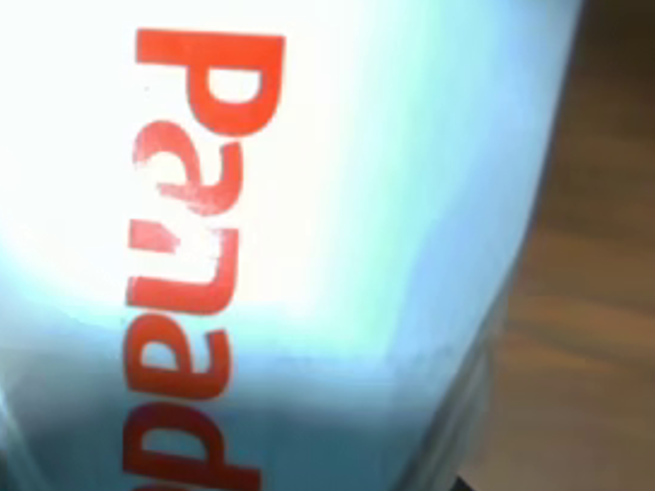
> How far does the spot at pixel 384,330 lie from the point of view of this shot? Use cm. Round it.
Around 6 centimeters.
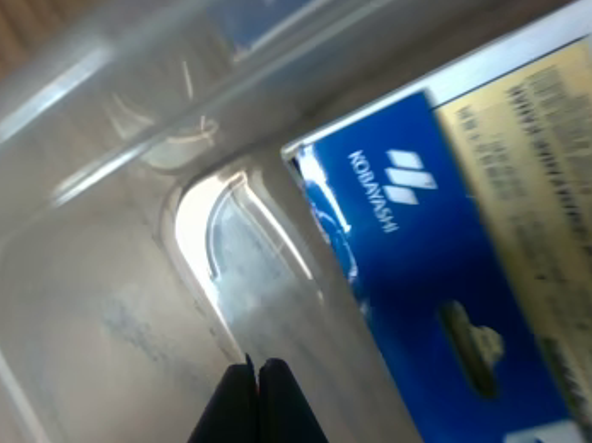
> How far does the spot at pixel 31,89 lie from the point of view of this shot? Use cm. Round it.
Around 16 centimeters.
